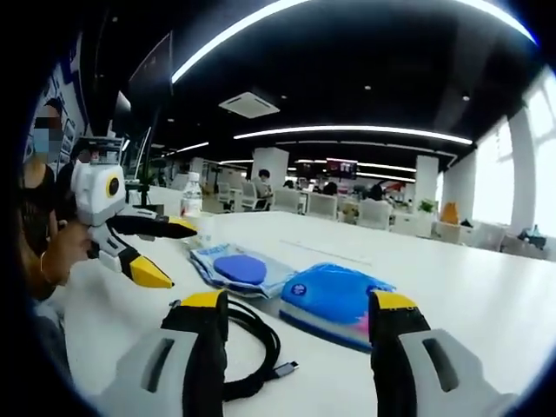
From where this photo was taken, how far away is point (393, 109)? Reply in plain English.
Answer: The picture puts point (393, 109) at a depth of 2.88 m.
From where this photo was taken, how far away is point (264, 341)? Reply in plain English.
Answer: The picture puts point (264, 341) at a depth of 0.16 m.
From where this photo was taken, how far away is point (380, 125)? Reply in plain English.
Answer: The picture puts point (380, 125) at a depth of 3.53 m.
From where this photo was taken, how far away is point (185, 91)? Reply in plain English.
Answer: The picture puts point (185, 91) at a depth of 2.69 m.
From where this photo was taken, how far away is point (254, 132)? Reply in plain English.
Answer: The picture puts point (254, 132) at a depth of 4.58 m.
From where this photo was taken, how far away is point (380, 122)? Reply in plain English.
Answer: The picture puts point (380, 122) at a depth of 3.45 m.
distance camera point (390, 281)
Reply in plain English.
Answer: Looking through the camera, point (390, 281) is about 0.34 m away.
